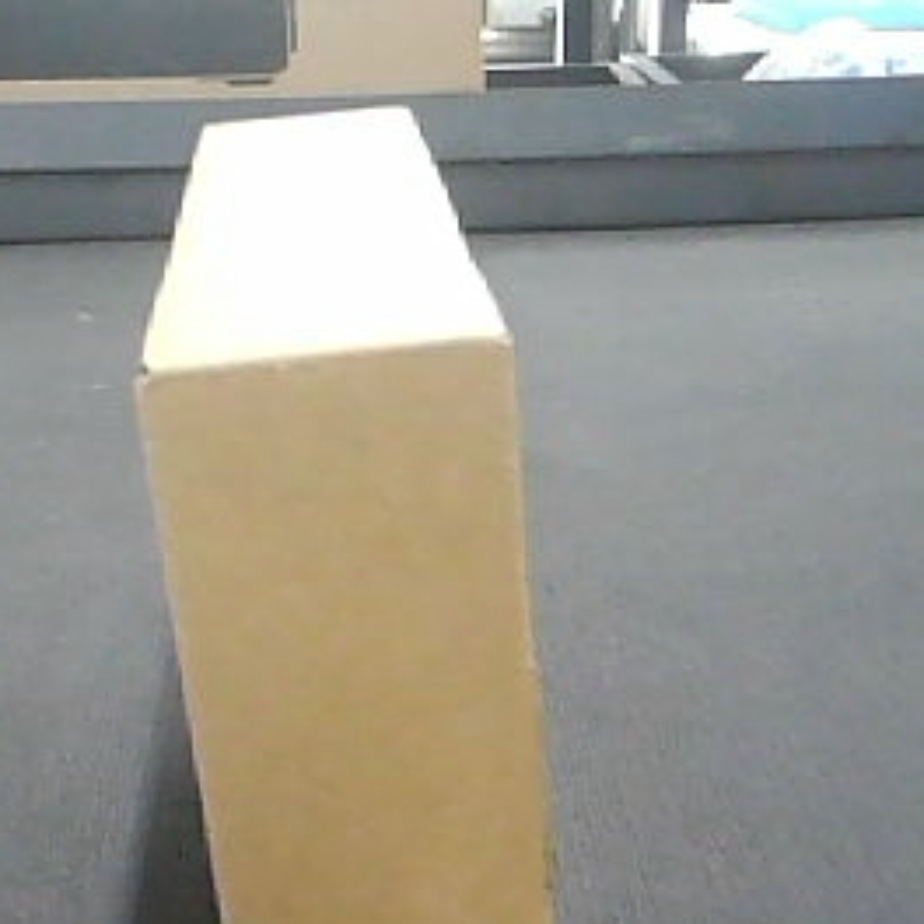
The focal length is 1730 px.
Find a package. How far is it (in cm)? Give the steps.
Position in the image: (351, 603)
Endpoints: (173, 608), (525, 576)
Size in the image = √((525 − 173)² + (608 − 576)²) = 353 px
Actual size ≈ 5.1 cm
Distance from the camera = focal length × actual size ÷ size in the image = 1730 × 5.1 ÷ 353 = 25.0 cm
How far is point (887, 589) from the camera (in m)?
0.524
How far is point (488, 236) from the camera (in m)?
1.004
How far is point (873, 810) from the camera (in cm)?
40.6
